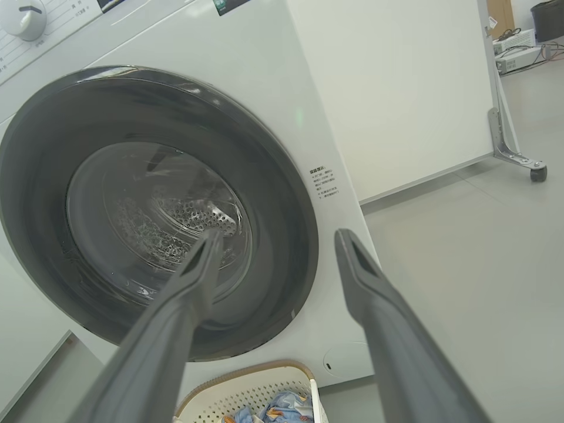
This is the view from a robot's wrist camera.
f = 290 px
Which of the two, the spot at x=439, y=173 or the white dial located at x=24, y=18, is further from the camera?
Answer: The spot at x=439, y=173
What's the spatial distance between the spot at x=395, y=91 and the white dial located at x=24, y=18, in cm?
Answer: 92.3 cm
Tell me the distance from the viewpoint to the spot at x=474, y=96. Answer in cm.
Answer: 94.6 cm
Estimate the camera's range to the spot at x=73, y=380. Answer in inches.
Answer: 37.1 in
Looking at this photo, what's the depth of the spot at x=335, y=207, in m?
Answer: 0.406 m
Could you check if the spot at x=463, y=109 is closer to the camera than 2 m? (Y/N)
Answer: Y
